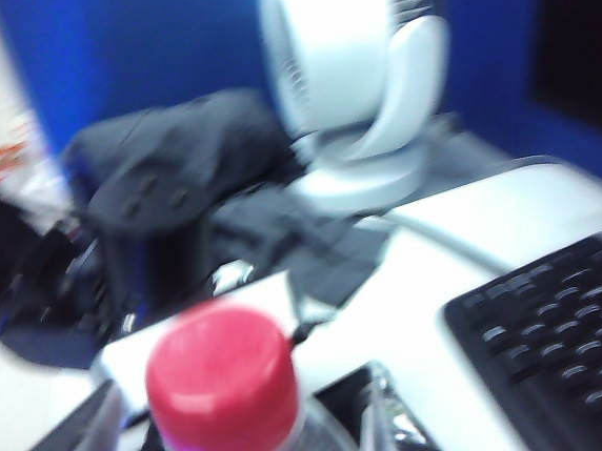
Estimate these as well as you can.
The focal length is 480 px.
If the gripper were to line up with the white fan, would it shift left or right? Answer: right
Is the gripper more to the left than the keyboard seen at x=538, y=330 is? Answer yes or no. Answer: yes
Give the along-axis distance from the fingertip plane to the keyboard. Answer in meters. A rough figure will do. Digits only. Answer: 0.18
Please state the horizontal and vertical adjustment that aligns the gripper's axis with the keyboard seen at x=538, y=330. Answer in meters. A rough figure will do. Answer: right: 0.18, down: 0.17
